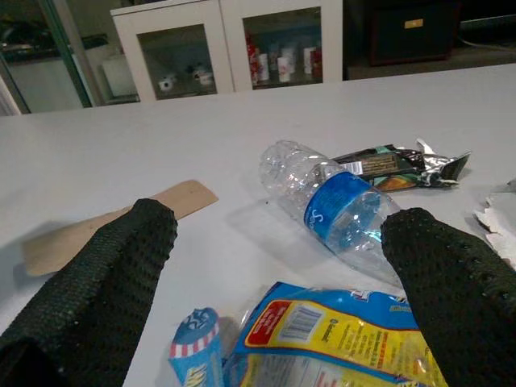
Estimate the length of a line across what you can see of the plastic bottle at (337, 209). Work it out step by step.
Actual size ≈ 4.7 cm
Opposite edges: (319, 238), (358, 178)
Apparent size = √((358 - 319)² + (238 - 178)²) = 72 px
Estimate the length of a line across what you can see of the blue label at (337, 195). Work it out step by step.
Actual size ≈ 4.5 cm
Opposite edges: (310, 228), (354, 176)
Apparent size = √((354 - 310)² + (228 - 176)²) = 68 px
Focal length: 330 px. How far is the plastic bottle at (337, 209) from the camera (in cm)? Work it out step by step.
Depth = focal length · actual size / apparent size = 330 · 4.7 / 72 = 21.5 cm
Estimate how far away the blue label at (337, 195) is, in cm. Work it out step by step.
Depth = focal length · actual size / apparent size = 330 · 4.5 / 68 = 21.8 cm
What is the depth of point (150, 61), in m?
1.062
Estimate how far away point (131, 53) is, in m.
1.034
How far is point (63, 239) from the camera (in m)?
0.264
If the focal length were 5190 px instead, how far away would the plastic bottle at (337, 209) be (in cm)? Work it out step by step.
Depth = focal length · actual size / apparent size = 5190 · 4.7 / 72 = 338.8 cm
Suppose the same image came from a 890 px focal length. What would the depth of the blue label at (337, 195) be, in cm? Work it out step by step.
Depth = focal length · actual size / apparent size = 890 · 4.5 / 68 = 58.9 cm
